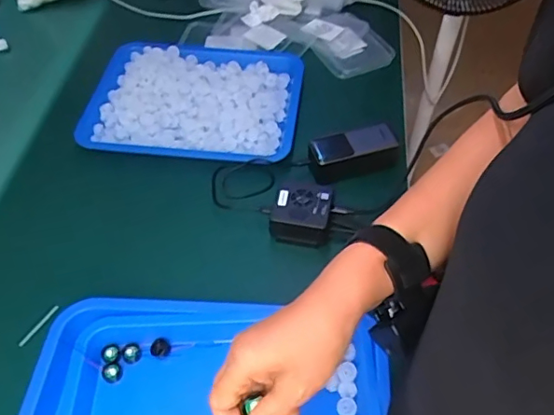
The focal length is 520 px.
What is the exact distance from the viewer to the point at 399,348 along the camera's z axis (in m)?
0.401

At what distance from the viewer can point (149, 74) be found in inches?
33.96

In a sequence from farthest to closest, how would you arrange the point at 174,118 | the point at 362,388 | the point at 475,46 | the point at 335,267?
the point at 475,46 > the point at 174,118 > the point at 362,388 > the point at 335,267

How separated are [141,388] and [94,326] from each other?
0.088 metres

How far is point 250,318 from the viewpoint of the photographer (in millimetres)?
616

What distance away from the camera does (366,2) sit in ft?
3.350

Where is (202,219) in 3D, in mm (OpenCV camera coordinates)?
(-105, 17, 752)

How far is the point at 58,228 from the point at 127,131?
178mm

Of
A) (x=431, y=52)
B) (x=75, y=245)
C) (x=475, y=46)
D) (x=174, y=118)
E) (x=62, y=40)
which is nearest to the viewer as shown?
(x=75, y=245)

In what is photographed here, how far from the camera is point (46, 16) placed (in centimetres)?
98.3

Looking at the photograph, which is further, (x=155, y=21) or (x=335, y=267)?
(x=155, y=21)

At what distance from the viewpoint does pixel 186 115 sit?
2.710 feet

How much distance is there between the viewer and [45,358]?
1.931 ft

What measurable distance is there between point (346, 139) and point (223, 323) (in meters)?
0.339

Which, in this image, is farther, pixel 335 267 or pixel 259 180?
pixel 259 180

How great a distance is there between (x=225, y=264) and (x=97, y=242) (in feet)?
0.604

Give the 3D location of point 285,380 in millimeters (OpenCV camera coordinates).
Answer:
(6, 118, 355)

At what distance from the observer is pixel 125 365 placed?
60.2 centimetres

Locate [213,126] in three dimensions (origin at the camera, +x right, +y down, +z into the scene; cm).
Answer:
(-9.8, -12.5, 81.6)

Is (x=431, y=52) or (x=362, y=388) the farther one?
(x=431, y=52)

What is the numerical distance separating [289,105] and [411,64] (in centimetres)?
41.7

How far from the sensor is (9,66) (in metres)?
0.931

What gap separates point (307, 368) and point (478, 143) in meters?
0.223
